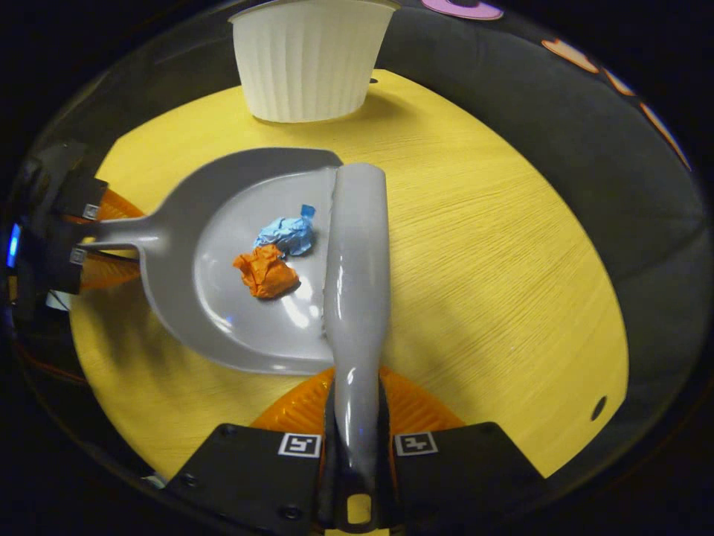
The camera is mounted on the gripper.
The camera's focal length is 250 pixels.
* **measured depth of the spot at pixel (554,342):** 7.1 inches
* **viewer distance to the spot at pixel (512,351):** 6.9 inches
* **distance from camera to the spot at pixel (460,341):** 6.9 inches
